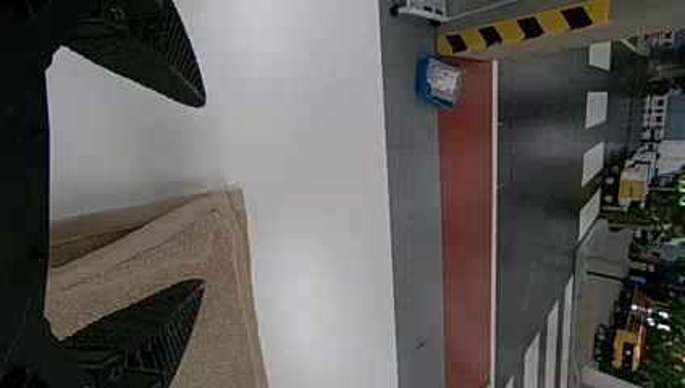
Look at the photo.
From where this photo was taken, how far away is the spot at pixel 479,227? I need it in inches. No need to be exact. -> 105 in
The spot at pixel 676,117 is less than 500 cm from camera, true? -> nope
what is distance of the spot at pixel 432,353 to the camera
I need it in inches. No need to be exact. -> 90 in
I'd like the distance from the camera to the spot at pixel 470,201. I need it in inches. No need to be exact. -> 100 in
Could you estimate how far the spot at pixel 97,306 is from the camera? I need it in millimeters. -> 218 mm
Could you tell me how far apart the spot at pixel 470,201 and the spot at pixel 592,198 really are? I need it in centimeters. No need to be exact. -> 545 cm
